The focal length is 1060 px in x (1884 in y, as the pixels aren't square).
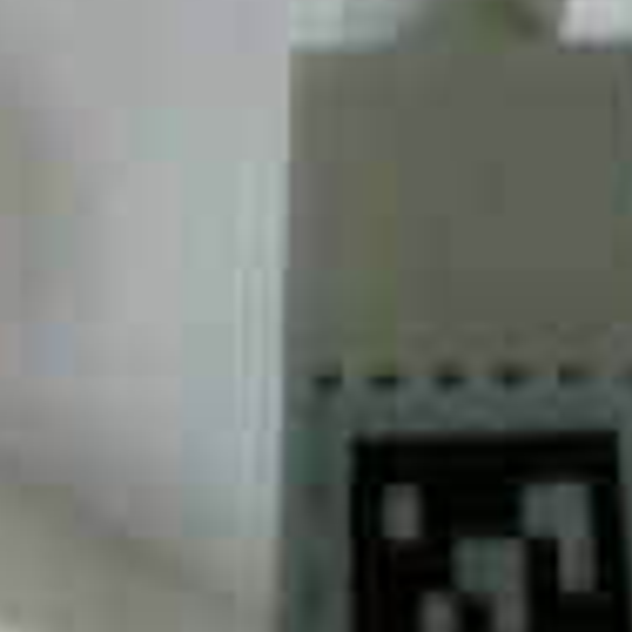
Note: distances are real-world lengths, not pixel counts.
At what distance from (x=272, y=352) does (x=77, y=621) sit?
4.5cm

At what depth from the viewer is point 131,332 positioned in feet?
0.66

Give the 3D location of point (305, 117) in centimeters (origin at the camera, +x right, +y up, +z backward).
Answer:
(-0.1, 0.9, -8.5)

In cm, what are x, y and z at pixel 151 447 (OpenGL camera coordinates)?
(-3.2, -1.4, -20.8)

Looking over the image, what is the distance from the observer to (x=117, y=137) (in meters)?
0.19

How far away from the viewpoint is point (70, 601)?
0.663 feet

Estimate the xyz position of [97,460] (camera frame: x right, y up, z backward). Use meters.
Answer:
(-0.042, -0.016, -0.208)

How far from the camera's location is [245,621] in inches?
8.57

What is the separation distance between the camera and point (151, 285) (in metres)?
0.20

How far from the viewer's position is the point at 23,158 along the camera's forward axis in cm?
19.2

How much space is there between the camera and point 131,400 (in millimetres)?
205

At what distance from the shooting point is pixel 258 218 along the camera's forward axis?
0.20 metres

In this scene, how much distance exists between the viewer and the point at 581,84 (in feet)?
0.28
